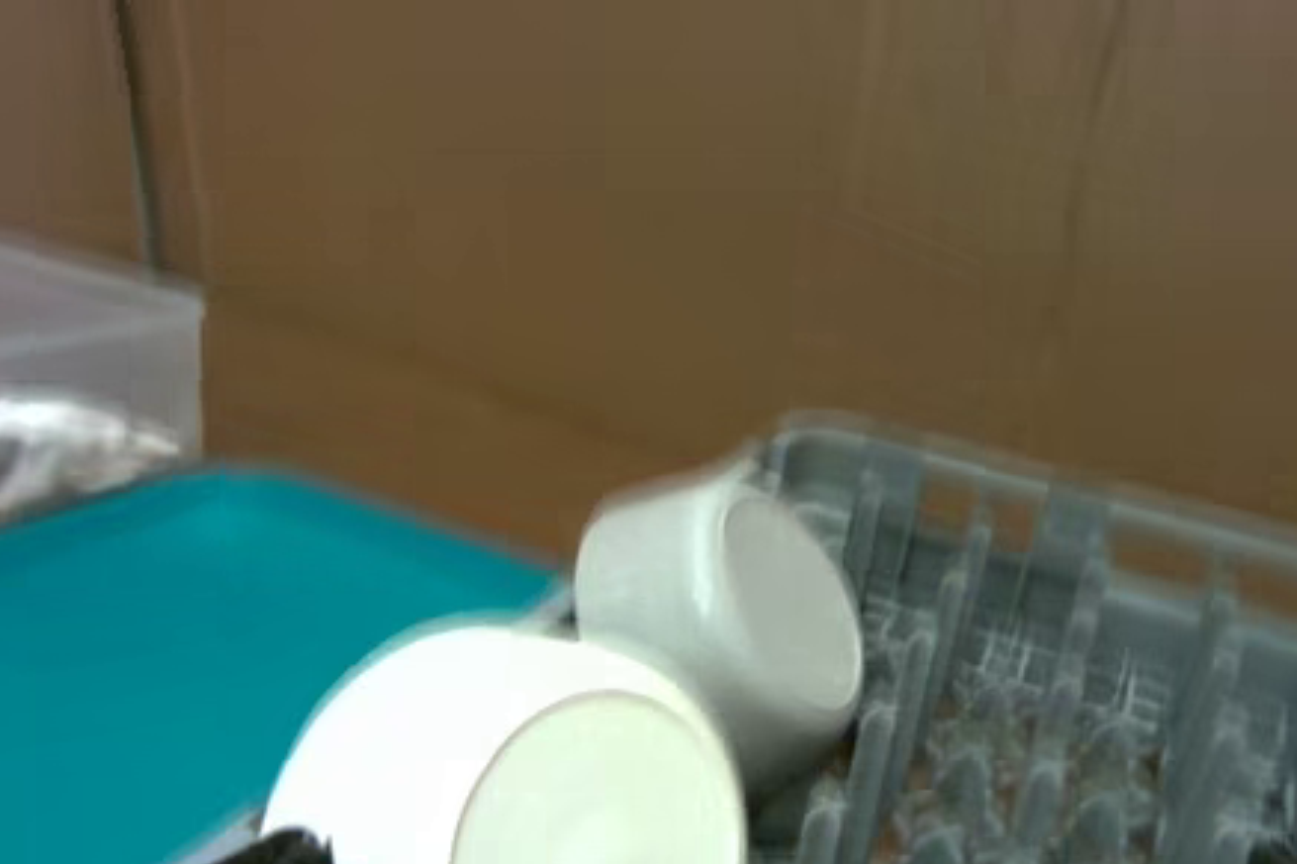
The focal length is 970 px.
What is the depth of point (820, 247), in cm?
63.0
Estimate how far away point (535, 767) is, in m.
0.21
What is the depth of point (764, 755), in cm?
31.0
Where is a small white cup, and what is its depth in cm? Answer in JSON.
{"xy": [713, 589], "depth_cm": 30.0}
